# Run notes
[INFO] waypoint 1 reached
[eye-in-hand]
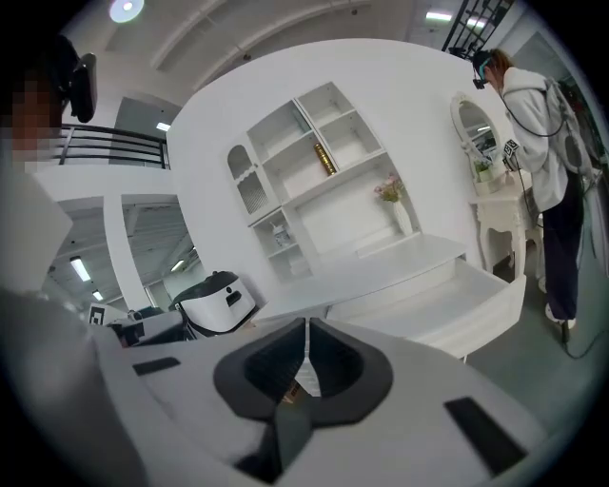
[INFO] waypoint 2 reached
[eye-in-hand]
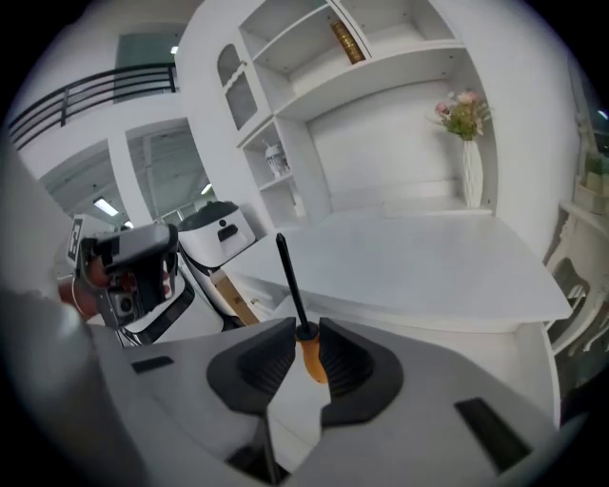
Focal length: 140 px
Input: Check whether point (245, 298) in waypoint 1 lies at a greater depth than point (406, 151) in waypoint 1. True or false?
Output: true
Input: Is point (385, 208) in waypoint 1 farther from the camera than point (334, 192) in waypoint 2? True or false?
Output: true
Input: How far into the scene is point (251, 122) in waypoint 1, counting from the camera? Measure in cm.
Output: 103.4
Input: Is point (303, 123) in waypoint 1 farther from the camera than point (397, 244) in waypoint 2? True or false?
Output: true
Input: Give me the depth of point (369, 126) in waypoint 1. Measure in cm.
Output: 65.2
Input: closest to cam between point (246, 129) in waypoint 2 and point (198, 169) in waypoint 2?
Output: point (246, 129) in waypoint 2
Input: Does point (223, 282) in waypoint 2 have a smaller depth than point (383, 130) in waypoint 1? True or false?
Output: true
